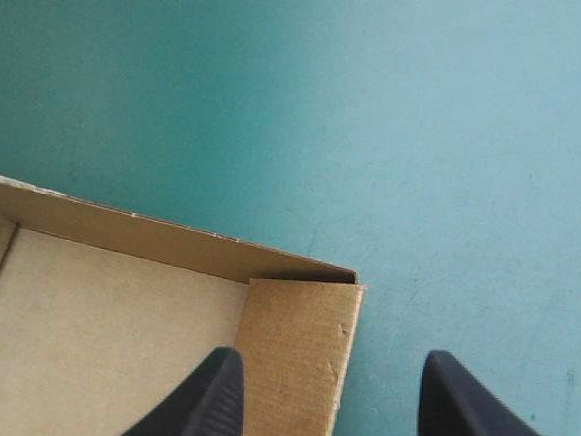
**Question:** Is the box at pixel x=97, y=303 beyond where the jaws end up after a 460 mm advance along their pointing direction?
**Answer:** no

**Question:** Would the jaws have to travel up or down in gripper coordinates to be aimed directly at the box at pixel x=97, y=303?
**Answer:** down

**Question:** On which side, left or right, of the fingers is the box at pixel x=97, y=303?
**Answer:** left

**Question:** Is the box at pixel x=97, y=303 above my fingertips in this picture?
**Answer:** yes

